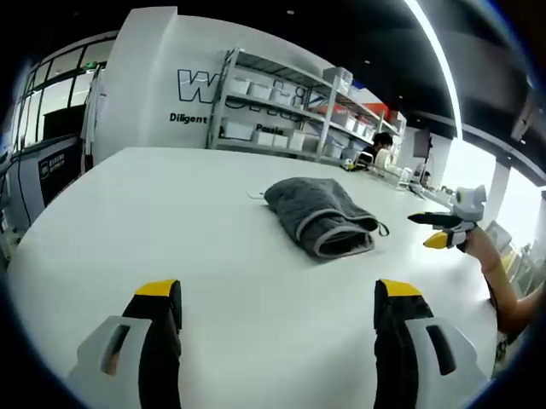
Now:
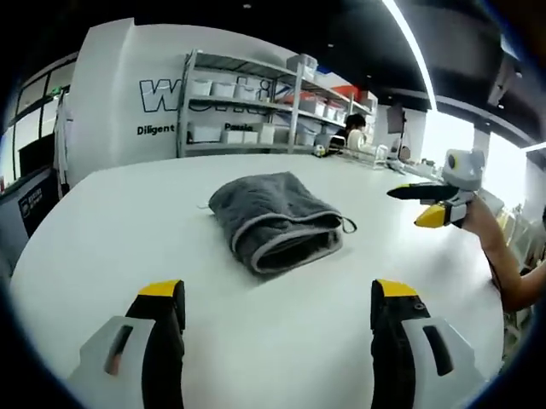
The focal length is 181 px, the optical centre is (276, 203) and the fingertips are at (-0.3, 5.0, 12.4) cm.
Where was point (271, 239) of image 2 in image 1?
[332, 228]
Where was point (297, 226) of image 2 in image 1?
[348, 222]
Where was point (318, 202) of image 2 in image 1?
[360, 208]
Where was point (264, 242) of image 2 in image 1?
[326, 230]
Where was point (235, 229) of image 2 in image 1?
[302, 217]
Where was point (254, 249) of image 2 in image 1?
[319, 234]
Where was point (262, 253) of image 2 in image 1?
[324, 239]
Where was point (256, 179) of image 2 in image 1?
[311, 180]
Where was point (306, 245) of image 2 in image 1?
[349, 241]
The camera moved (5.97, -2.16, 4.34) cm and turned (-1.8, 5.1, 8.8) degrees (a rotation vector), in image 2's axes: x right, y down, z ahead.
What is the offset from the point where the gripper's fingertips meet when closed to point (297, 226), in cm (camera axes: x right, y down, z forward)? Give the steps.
In image 1: (348, 222)
Lens distortion: too large to triangulate
Estimated depth ≈ 21.2 cm
Right of the camera = (x - centre x) · depth / focal length = (297 - 276) · 21.2 / 181 = 2.5 cm
Down from the camera = (y - centre y) · depth / focal length = (226 - 203) · 21.2 / 181 = 2.7 cm
From the fingertips = (right, down, depth) - fingertips = (2.5, 2.7, 21.2) - (-0.3, 5.0, 12.4) = (2.8, -2.3, 8.8) cm
If I closed now, would that point be between the fingertips? no
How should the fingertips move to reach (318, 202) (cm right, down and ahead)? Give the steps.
In image 1: (360, 208)
Lens distortion: too large to triangulate
Estimated depth ≈ 27.8 cm
Right of the camera ≈ 6.6 cm
Down from the camera ≈ -0.2 cm
From the fingertips = (right, down, depth) - fingertips = (6.6, -0.2, 27.8) - (-0.3, 5.0, 12.4) = (6.9, -5.2, 15.4) cm
If I closed now, would that point be between the fingertips? no
